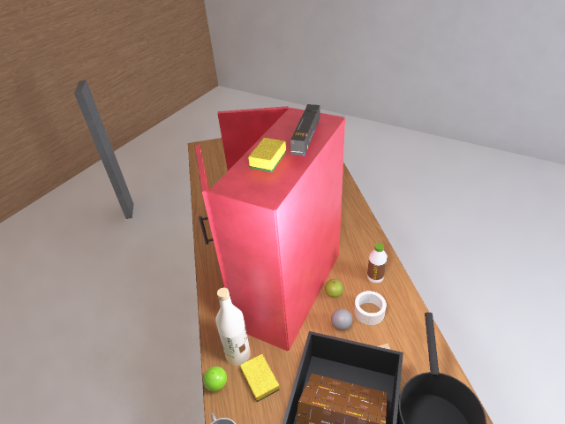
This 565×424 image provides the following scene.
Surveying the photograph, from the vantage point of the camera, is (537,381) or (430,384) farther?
(537,381)

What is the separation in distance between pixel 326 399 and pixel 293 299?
0.274 meters

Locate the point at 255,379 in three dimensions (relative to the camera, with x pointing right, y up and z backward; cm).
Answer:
(-7.6, -47.4, -117.7)

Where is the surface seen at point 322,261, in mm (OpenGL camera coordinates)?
(132, -164, -1363)

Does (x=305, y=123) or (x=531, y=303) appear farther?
(x=531, y=303)

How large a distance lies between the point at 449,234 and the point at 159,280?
1827 millimetres

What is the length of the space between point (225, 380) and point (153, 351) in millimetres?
1114

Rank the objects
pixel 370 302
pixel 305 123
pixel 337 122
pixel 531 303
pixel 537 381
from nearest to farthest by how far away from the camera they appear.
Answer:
1. pixel 305 123
2. pixel 337 122
3. pixel 370 302
4. pixel 537 381
5. pixel 531 303

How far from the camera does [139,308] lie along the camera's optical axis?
234.4 centimetres

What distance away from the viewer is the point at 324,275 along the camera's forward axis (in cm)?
142.9

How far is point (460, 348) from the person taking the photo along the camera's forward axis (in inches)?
80.61

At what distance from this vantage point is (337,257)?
5.065ft

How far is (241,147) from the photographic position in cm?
133.2

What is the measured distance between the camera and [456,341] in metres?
2.077

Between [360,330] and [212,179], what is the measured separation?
3.345 ft

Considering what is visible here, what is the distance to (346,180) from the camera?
1896mm

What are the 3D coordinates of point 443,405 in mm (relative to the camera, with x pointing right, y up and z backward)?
(433, -520, -1116)

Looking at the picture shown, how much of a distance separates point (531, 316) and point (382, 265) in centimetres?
127.9

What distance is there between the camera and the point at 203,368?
124.2 cm

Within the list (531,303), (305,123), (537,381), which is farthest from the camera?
(531,303)

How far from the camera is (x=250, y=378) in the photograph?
1.180 meters

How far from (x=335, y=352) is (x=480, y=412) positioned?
0.389 metres

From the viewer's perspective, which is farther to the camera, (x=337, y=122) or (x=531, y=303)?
(x=531, y=303)
